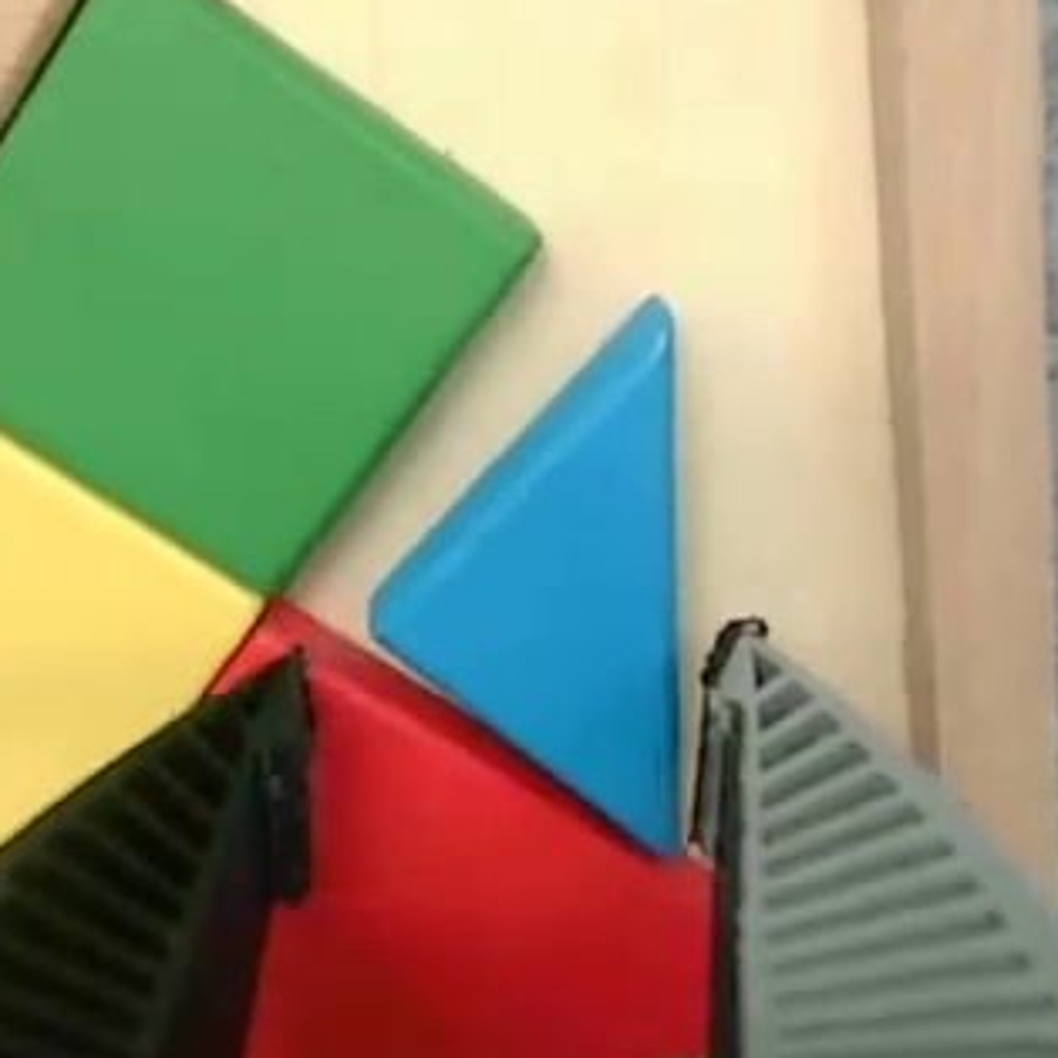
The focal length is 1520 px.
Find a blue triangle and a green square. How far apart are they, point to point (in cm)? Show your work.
Blue triangle: pixel (561, 584), depth ≈ 11.5 cm
Green square: pixel (207, 274), depth ≈ 11.0 cm
Gap across the image ≈ 3.5 cm
Depth gap = 11.5 − 11.0 = 0.5 cm
Total distance = √(gap across the image² + depth gap²) = √(3.5² + 0.5²) = 3.5 cm
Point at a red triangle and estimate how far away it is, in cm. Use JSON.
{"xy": [459, 938], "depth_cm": 13.1}
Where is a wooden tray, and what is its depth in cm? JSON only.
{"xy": [965, 180], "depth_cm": 11.0}
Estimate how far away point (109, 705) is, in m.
0.122
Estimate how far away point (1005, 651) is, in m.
0.124
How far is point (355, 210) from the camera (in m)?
0.109
